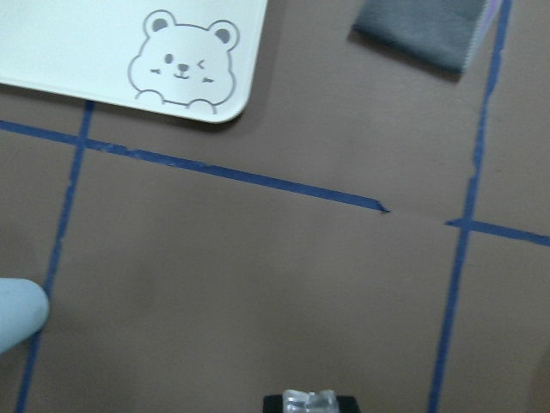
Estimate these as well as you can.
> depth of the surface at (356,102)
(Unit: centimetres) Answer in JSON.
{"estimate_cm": 39.9}
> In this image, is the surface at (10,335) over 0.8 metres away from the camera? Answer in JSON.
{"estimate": false}
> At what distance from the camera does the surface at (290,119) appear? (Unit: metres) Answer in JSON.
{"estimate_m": 0.403}
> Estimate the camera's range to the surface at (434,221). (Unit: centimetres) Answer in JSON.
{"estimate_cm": 38.6}
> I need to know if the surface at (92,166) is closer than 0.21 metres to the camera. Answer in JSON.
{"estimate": false}
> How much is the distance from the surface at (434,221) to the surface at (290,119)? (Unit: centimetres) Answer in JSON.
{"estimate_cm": 17.4}
